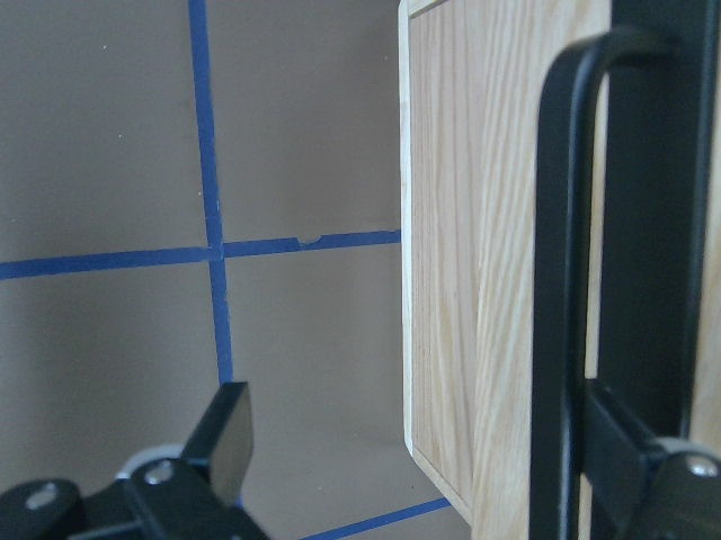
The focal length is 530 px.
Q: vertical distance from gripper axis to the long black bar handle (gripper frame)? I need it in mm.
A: up by 80
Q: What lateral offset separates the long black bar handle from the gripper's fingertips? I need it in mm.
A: right by 34
